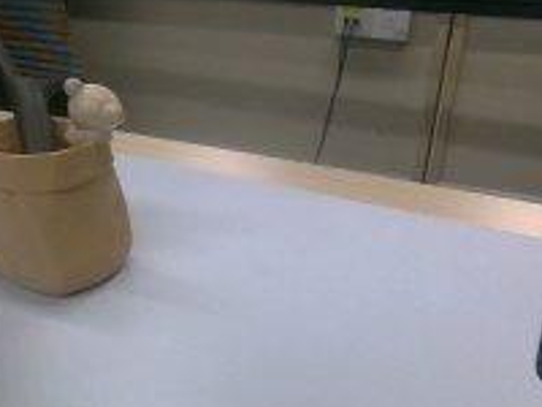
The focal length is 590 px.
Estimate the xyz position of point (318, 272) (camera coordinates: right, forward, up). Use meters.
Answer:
(0.026, 0.334, -0.039)

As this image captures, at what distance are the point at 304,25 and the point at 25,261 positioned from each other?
4.302 ft

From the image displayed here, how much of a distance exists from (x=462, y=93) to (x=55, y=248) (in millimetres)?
1290

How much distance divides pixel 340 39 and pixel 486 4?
339 millimetres

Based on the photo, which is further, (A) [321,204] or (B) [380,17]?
(B) [380,17]

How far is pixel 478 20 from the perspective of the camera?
1352 millimetres

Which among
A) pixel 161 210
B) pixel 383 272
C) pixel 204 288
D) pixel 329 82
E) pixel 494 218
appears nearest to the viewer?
pixel 204 288

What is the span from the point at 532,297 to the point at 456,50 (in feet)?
3.83

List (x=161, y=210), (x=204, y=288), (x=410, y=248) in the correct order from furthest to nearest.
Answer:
1. (x=161, y=210)
2. (x=410, y=248)
3. (x=204, y=288)

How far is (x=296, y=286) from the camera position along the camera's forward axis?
0.32m

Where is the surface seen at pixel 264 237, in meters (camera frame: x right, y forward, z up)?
(-0.005, 0.368, -0.021)

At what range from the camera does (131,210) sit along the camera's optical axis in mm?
396

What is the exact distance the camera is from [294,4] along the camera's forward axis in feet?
4.87

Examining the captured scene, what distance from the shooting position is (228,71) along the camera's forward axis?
1626 millimetres

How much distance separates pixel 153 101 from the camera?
1753mm

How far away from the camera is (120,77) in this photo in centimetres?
176.3

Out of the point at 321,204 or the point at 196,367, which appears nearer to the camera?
the point at 196,367

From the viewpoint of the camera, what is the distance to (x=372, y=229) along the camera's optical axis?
38.4 centimetres

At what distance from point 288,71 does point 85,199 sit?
1.32 meters

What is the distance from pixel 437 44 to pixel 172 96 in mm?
741

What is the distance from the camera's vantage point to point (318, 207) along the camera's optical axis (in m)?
0.41

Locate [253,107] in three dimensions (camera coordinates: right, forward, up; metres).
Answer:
(-0.053, 1.639, 0.264)

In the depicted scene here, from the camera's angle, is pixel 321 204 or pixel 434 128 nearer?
pixel 321 204
